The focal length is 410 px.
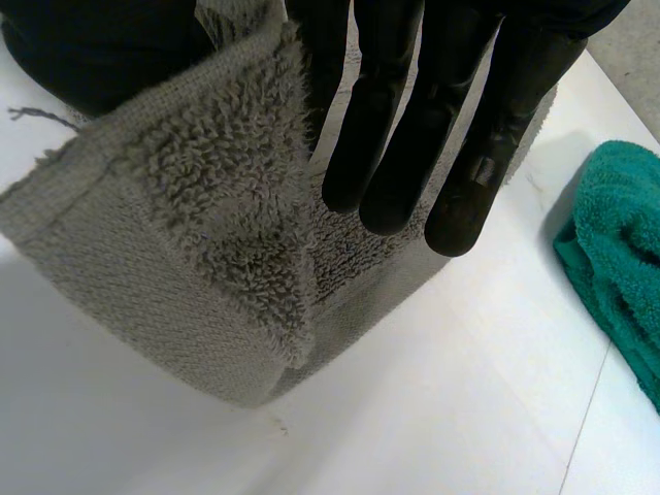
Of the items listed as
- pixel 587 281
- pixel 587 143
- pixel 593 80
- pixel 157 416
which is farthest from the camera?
pixel 593 80

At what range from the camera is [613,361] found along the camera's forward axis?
0.855ft

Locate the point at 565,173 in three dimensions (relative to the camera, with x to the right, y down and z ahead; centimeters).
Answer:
(20.1, -5.9, 33.8)

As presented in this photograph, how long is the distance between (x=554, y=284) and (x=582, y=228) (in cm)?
4.2

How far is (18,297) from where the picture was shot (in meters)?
0.118

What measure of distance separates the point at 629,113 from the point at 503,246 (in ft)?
1.457

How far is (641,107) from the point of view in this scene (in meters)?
0.548

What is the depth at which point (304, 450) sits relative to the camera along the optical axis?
0.463 ft

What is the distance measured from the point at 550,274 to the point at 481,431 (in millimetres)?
128

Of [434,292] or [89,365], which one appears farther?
[434,292]

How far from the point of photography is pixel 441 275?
0.212 m

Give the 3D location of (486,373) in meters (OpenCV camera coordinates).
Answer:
(0.079, 0.064, 0.200)

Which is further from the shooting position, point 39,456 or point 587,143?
point 587,143

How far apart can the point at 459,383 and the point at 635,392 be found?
0.517 feet

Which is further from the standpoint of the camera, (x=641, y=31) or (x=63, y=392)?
(x=641, y=31)

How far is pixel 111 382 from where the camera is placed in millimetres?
122

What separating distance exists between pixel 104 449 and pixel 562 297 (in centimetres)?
26.2

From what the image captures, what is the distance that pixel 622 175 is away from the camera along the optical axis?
0.900 ft

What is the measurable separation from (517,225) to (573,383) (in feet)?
0.330

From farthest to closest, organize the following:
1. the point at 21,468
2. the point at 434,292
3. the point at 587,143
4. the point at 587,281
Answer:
1. the point at 587,143
2. the point at 587,281
3. the point at 434,292
4. the point at 21,468

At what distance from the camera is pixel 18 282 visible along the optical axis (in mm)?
120

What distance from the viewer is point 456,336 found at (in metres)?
0.200

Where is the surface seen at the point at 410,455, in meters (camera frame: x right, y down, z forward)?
(0.034, 0.084, 0.161)
